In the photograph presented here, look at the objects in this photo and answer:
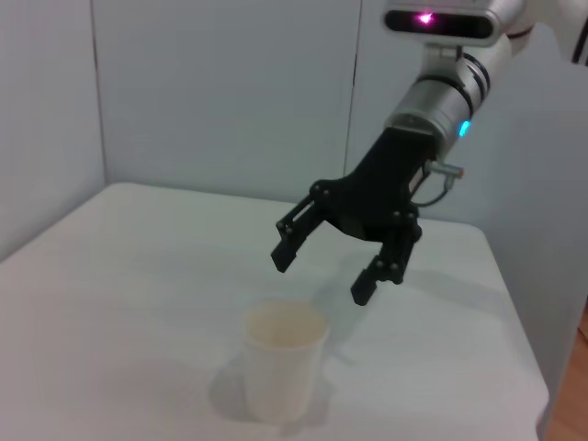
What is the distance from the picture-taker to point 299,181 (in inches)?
34.45

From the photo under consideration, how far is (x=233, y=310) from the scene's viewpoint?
59.7 centimetres

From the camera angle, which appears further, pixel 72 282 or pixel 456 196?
pixel 456 196

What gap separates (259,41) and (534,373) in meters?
0.55

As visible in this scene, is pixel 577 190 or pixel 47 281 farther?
pixel 577 190

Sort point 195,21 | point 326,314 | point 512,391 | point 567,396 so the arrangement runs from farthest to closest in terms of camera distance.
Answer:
1. point 567,396
2. point 195,21
3. point 326,314
4. point 512,391

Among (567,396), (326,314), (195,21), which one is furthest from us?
(567,396)

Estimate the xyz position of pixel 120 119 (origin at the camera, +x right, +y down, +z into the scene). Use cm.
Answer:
(-26.0, -16.1, 87.7)

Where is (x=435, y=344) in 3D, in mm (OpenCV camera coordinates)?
(149, 123, 572)

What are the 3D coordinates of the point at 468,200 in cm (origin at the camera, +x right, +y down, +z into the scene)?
(27.1, -3.3, 84.6)

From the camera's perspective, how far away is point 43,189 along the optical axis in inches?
29.62

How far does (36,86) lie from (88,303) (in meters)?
0.30

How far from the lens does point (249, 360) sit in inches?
16.87

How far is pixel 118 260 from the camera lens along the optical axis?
681 millimetres

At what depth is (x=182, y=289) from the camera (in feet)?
2.06

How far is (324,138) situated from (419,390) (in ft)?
1.44

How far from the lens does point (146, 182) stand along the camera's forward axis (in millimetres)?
917

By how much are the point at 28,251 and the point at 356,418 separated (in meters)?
0.45

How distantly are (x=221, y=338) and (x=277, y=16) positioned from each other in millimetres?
465

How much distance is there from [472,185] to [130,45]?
0.55 meters

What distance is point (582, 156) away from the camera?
2.589ft

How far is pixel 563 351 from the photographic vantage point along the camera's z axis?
2.994 feet

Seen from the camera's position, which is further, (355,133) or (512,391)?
(355,133)
